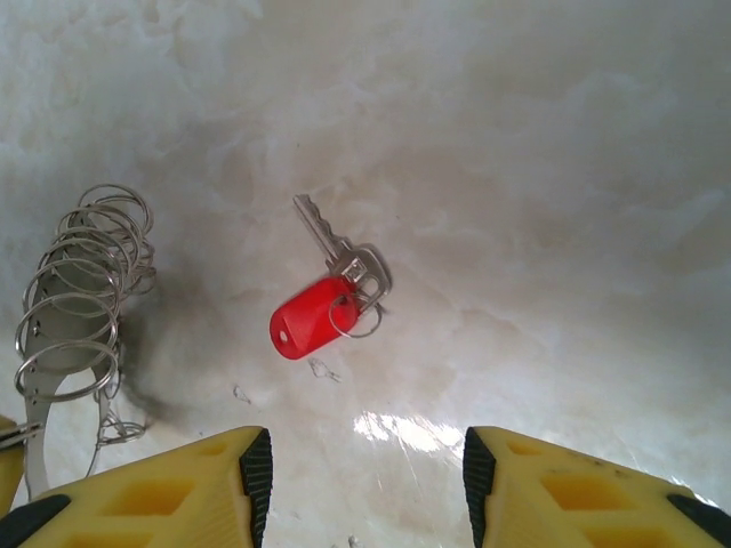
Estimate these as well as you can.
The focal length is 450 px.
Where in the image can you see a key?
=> x=308, y=320
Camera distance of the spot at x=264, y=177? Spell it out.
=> seven inches
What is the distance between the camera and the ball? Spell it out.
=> ball not found
